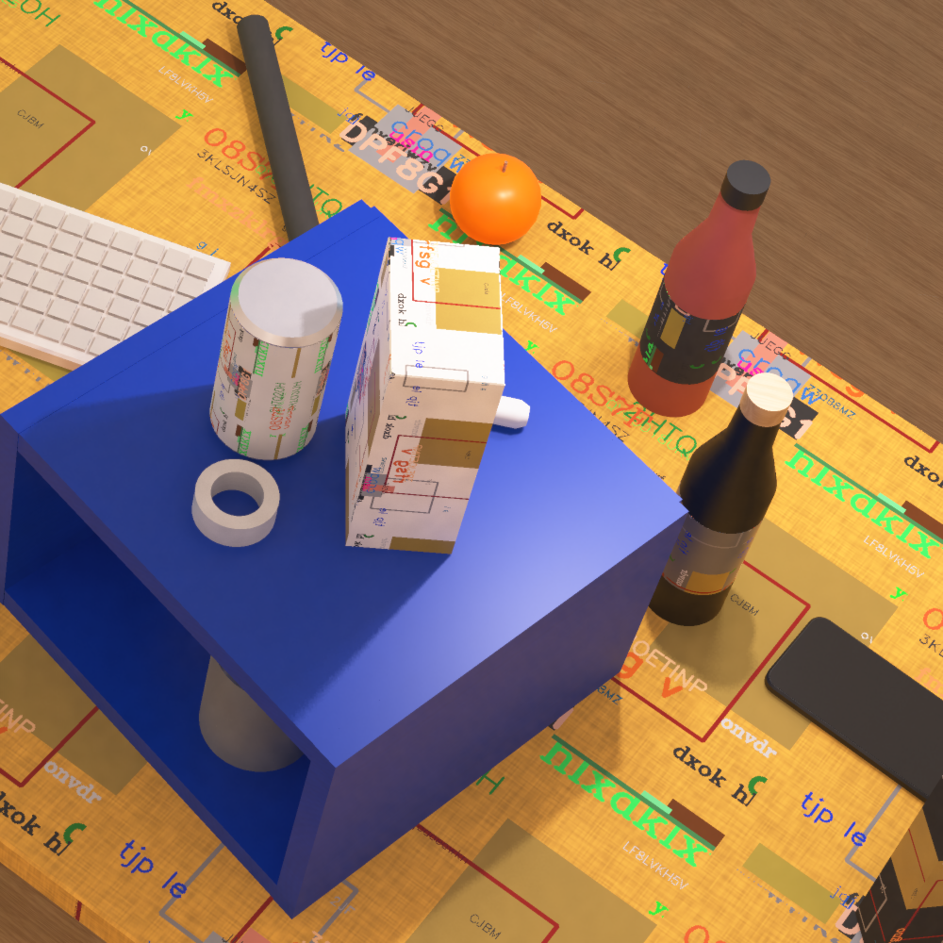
Query: Camera-to-box at (x=422, y=395) range?
Result: 1.60m
Query: Camera-to-bottle at (x=723, y=505) range?
Result: 1.86m
Query: Camera-to-can at (x=274, y=358) range?
Result: 1.66m
Query: Camera-to-point at (x=507, y=360) range?
Result: 1.83m
Query: Camera-to-point at (x=114, y=673) range?
Result: 1.85m
